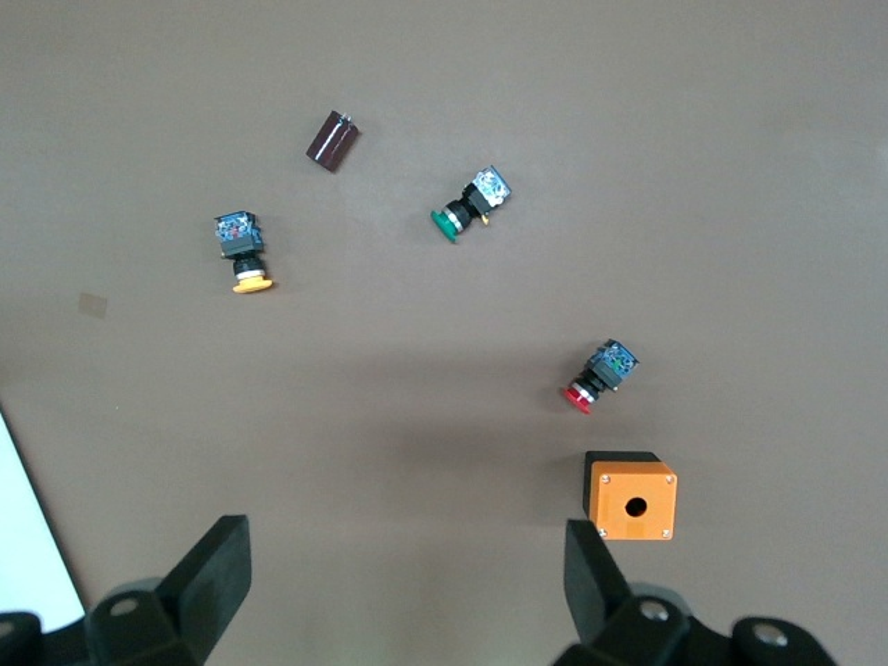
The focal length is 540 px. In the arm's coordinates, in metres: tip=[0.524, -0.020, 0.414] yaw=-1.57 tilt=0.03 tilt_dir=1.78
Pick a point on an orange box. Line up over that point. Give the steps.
Orange box: pixel (630, 489)
Going straight down, the gripper lands at: (445, 343)
Error right in the image ≈ 0.183 m
Error up in the image ≈ -0.141 m
Image right, in the arm's axes = (cos(yaw), sin(yaw)) = (cos(-1.57), sin(-1.57)) = (0.001, -1.000)
Image up, in the arm's axes = (-sin(yaw), cos(yaw)) = (1.000, 0.001)
Move = error right × image right + error up × image up = 0.183 × (0.001, -1.000) + (-0.141) × (1.000, 0.001) = (-0.141, -0.183) m
Goal = tip + move = (0.524, -0.020) + (-0.141, -0.183) = (0.383, -0.203) m
Distance to move = √((-0.141)² + (-0.183)²) = 0.231 m
Lined up already (within 0.02 m)? 0.231 ≥ 0.02, so no
